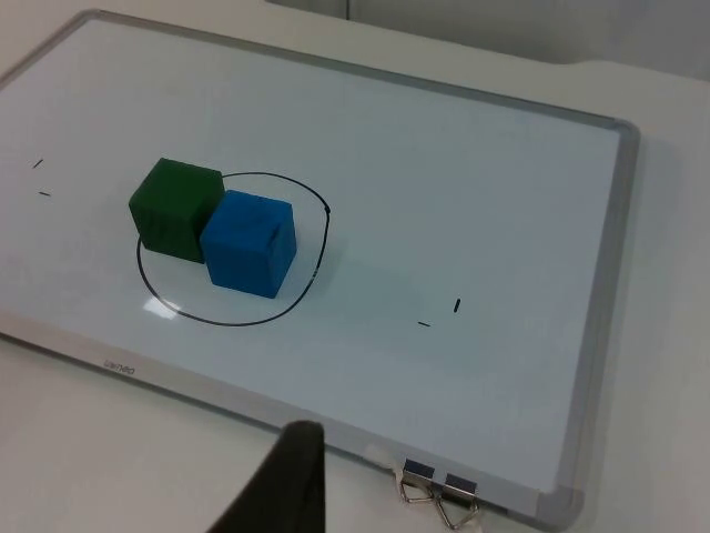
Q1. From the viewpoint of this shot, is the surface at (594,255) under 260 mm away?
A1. no

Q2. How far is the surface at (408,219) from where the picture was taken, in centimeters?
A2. roughly 53.9 cm

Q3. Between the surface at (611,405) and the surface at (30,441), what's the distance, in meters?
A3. roughly 0.361 m

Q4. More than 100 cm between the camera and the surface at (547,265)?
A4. no

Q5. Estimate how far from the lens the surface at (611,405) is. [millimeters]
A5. roughly 434 mm

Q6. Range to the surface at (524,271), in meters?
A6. roughly 0.504 m

